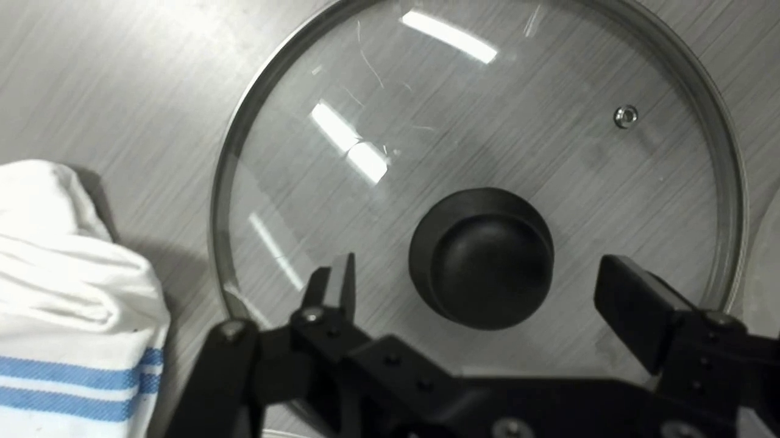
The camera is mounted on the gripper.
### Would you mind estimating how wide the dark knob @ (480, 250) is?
The true width of the dark knob @ (480, 250) is 5 centimetres.

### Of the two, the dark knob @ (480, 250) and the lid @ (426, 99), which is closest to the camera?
Measured from the camera, the closer of the dark knob @ (480, 250) and the lid @ (426, 99) is the dark knob.

